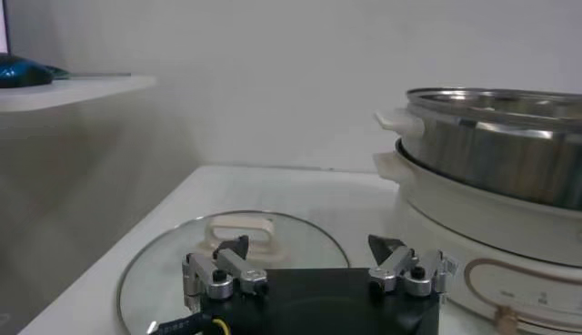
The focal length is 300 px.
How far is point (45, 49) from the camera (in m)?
0.68
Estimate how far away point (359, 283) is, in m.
0.16
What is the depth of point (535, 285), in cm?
27.4
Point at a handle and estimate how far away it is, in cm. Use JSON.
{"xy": [396, 120], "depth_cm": 34.5}
